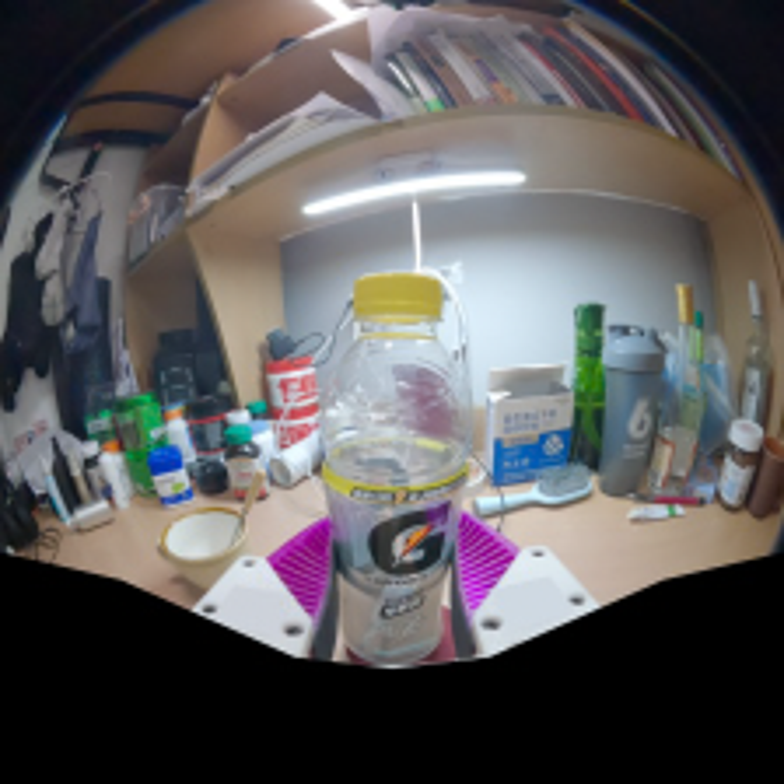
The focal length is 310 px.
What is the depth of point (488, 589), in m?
0.074
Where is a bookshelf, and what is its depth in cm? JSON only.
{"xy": [232, 246], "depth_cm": 50.2}
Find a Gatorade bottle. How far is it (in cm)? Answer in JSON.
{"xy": [397, 411], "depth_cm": 9.2}
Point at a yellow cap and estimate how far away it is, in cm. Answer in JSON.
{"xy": [390, 299], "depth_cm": 9.3}
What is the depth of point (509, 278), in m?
0.545
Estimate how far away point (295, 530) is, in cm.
34.6
